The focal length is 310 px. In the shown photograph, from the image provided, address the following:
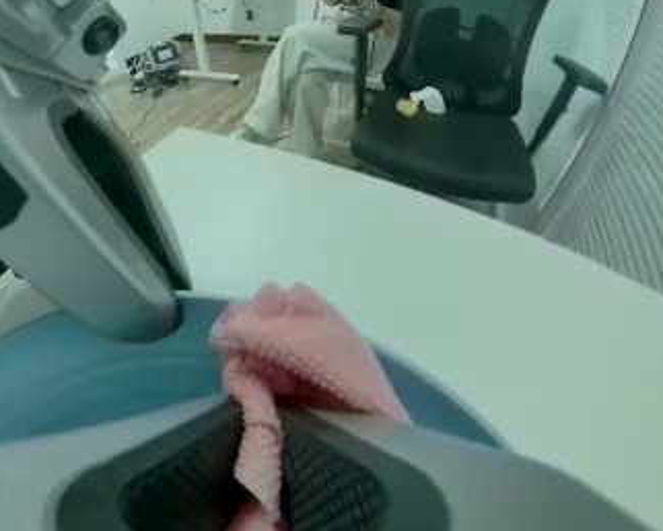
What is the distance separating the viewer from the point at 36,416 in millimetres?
95

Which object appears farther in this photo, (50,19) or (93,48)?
(93,48)

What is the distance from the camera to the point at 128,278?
0.259 ft

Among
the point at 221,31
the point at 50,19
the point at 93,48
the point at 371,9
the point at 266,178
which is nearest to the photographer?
the point at 50,19

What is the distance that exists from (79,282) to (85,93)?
0.088 meters

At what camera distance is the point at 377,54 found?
3.368 feet

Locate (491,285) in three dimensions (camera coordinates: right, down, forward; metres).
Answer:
(0.086, 0.011, 0.165)

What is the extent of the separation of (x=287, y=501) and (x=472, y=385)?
90 mm

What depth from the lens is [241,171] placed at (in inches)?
7.69

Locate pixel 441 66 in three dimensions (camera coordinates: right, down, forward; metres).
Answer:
(0.412, -0.680, 0.965)

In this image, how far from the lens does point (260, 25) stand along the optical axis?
2.394 m

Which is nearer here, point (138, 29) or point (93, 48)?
point (93, 48)

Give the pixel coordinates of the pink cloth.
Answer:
(295,340)

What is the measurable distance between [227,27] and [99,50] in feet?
11.065

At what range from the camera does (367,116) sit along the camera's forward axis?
89.9 centimetres

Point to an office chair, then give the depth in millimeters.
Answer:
(468, 103), 1015 millimeters

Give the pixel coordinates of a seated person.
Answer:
(326, 42)

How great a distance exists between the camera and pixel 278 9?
226.7cm

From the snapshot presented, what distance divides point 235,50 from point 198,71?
67.9cm

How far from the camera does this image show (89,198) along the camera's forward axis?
7.2 centimetres
